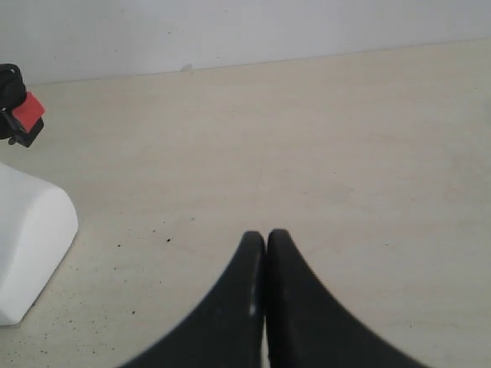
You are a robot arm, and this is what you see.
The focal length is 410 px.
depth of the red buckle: 32.0cm
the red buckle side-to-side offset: 18.0cm to the left
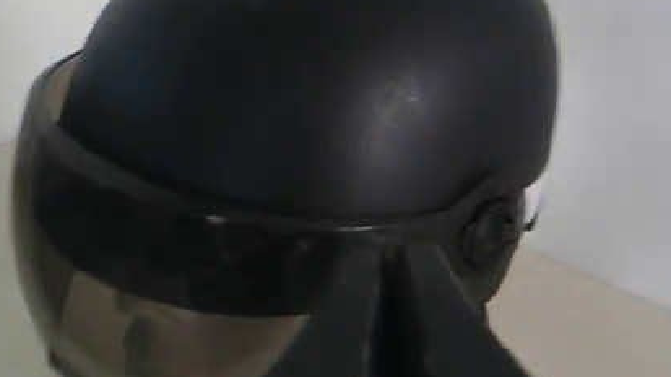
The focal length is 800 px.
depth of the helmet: 29.0cm
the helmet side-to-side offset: 2.6cm to the left
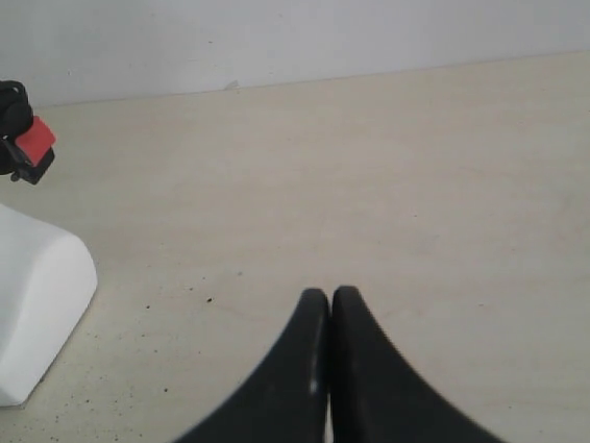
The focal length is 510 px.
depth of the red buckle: 32.0cm
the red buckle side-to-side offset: 18.0cm to the left
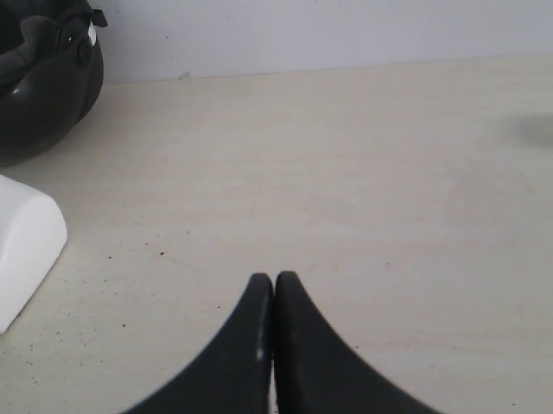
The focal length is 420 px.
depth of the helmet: 45.0cm
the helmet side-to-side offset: 23.1cm to the left
